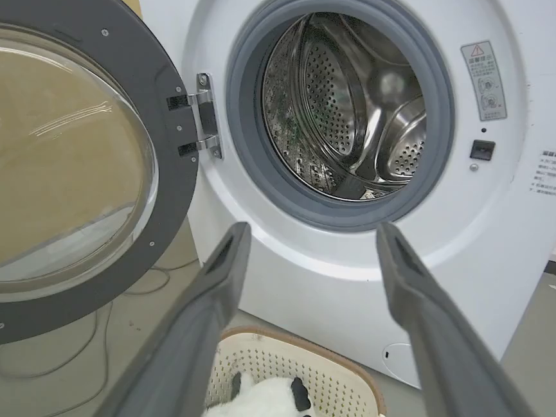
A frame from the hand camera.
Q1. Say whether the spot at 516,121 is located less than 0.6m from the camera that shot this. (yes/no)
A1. Yes

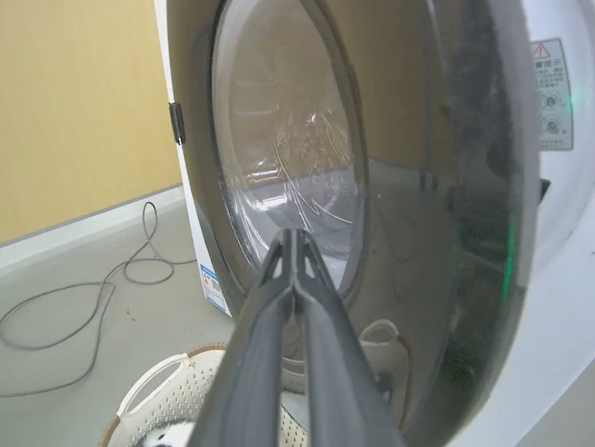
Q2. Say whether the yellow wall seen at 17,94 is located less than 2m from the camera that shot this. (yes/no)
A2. Yes

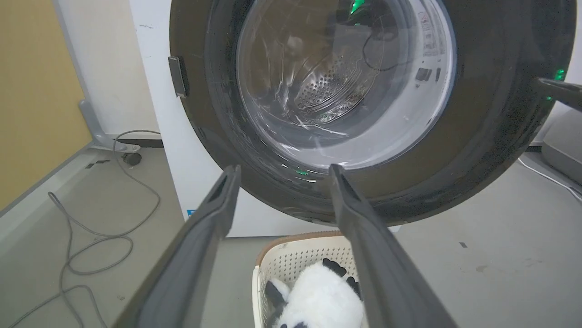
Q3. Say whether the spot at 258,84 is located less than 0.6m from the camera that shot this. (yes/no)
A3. Yes

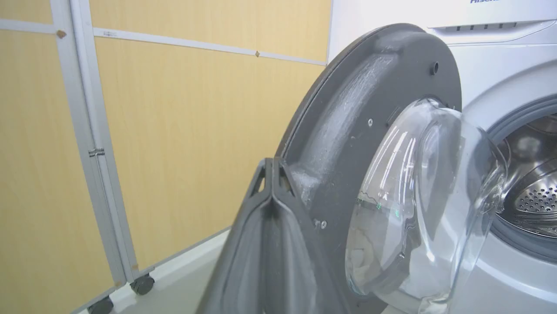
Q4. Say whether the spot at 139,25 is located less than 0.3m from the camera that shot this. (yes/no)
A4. No

